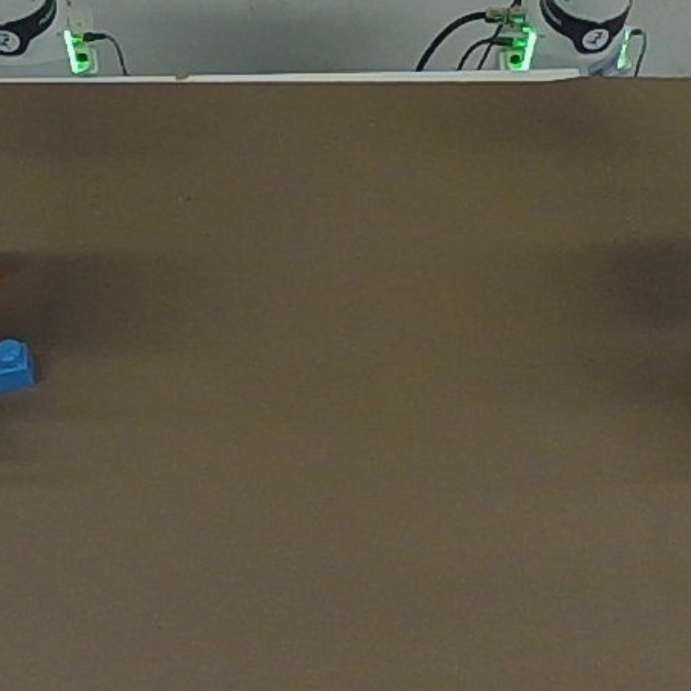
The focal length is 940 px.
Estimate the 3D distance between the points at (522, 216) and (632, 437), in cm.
29.4
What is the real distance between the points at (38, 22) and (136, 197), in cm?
34.2
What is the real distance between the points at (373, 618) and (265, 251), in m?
0.420
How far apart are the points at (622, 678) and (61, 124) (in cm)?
88.2
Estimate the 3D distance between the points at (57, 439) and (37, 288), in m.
0.189
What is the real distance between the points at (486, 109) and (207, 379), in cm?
52.3
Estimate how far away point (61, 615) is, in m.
0.844
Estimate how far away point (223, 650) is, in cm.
82.9
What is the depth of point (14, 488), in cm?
91.2
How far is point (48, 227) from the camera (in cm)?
110.0
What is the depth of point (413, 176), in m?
1.150
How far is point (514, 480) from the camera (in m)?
0.925
